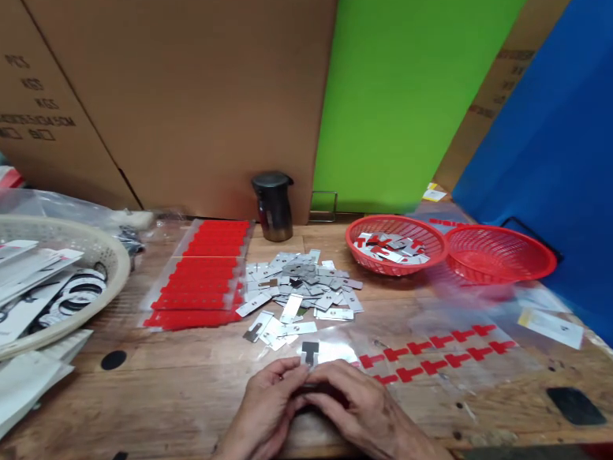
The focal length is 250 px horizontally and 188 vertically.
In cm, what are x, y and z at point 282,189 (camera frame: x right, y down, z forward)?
(-4.9, -10.4, 49.6)

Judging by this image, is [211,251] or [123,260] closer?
[123,260]

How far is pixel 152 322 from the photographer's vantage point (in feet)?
1.270

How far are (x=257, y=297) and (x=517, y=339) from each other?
1.396 ft

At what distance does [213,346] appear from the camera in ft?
1.161

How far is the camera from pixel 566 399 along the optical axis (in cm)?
30.6

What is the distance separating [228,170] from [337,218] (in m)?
0.305

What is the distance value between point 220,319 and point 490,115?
0.843 meters

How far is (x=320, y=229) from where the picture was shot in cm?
62.1

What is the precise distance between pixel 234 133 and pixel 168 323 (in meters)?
0.465

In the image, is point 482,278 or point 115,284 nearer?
point 115,284

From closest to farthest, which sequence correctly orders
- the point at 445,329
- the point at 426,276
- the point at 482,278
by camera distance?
1. the point at 445,329
2. the point at 482,278
3. the point at 426,276

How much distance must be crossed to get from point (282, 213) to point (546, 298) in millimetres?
539

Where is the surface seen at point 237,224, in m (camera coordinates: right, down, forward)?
(-0.174, -0.017, 0.619)

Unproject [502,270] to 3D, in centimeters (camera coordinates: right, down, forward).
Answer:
(39.2, 10.7, 50.1)

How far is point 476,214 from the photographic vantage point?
638 millimetres

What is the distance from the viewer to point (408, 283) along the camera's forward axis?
0.469 m

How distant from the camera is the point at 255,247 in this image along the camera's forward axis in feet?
1.848

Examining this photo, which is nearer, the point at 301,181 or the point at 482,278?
the point at 482,278

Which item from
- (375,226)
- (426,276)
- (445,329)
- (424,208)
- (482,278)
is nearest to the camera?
(445,329)

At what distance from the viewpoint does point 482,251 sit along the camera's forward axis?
53.8 centimetres

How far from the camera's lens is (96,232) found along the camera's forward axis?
44.6 centimetres

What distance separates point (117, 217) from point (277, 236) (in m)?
0.402
